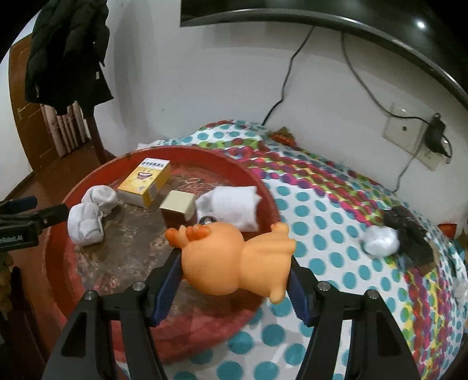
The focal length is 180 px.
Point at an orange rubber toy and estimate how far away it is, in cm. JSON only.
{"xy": [237, 263], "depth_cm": 9.7}
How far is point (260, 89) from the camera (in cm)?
38.4
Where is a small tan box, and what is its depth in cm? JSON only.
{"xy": [178, 205], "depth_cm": 17.0}
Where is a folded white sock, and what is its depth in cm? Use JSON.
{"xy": [231, 205], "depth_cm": 19.7}
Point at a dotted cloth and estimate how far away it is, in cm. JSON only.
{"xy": [321, 210], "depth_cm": 26.0}
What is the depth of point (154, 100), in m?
0.627
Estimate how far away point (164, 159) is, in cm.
31.2
